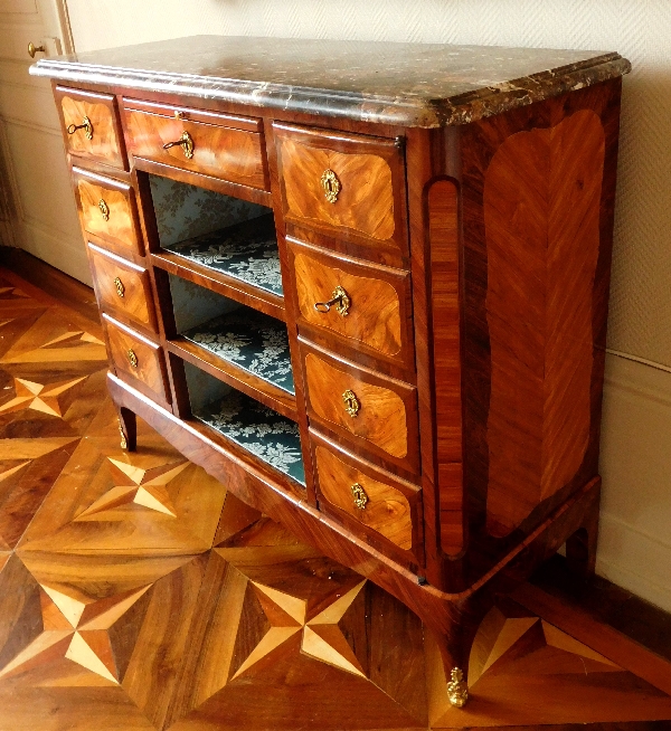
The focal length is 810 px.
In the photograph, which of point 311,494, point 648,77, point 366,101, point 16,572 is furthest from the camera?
point 16,572

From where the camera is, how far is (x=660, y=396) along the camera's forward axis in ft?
3.54

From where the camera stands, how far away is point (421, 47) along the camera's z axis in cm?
110

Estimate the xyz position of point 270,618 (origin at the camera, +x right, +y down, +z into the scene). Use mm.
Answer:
(-101, 392, 1247)

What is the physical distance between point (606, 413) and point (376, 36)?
2.19 ft

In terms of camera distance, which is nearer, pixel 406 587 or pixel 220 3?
pixel 406 587

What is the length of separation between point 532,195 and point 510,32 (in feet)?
1.00

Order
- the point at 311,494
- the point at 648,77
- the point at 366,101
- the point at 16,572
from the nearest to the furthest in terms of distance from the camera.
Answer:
1. the point at 366,101
2. the point at 648,77
3. the point at 311,494
4. the point at 16,572

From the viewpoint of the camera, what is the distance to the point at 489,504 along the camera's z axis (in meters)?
1.00

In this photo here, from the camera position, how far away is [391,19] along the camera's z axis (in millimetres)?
1207

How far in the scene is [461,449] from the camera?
923 millimetres

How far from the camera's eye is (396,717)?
3.51 ft

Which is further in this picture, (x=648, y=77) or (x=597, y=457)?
(x=597, y=457)

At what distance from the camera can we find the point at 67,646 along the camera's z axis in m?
1.23

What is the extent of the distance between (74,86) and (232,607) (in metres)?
0.87

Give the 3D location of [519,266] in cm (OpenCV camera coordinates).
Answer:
(21, -11, 90)

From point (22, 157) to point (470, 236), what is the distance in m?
2.21

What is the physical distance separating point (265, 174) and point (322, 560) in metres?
0.67

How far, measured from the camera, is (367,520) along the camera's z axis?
1083 millimetres

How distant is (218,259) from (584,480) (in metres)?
0.65

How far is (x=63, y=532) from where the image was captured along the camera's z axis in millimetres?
1483

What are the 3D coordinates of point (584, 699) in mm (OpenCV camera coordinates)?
(332, 446, 1076)

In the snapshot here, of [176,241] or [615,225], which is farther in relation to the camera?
[176,241]
